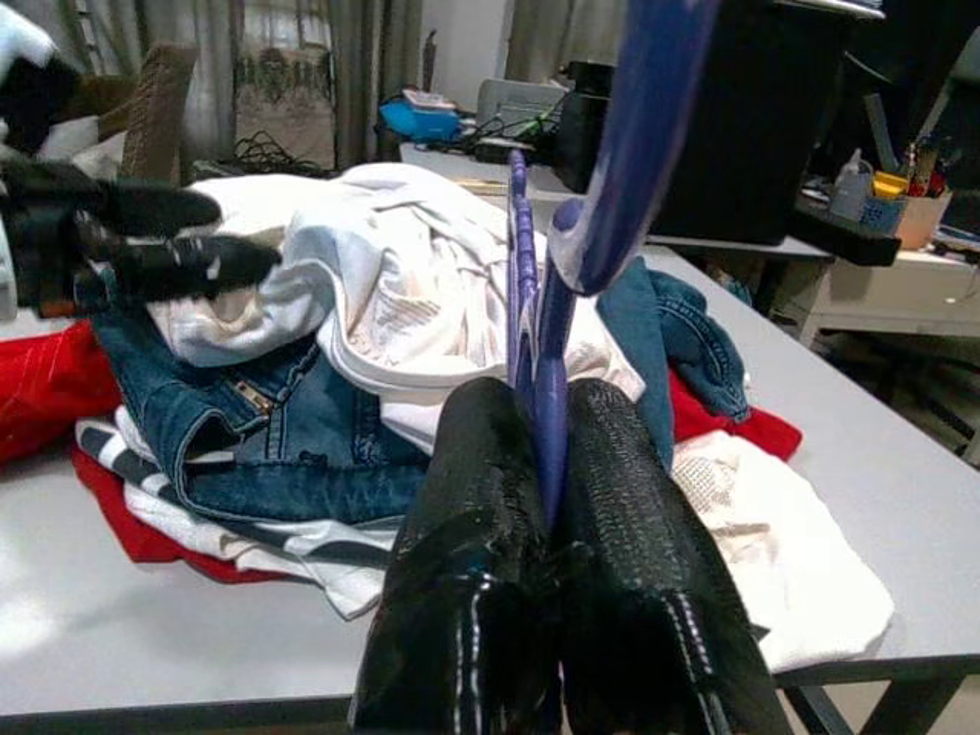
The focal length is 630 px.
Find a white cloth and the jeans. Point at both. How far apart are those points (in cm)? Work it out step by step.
White cloth: at (804, 585), depth ≈ 31.6 cm
Jeans: at (308, 447), depth ≈ 32.6 cm
Difference across the image ≈ 26.3 cm
Depth difference = 32.6 - 31.6 = 1.0 cm
Total distance = √(difference across the image² + depth difference²) = √(26.3² + 1.0²) = 26.3 cm
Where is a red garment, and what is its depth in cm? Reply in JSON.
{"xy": [763, 429], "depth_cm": 46.1}
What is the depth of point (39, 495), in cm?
33.7
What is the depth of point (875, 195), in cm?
104.7
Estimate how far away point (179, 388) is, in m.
0.31
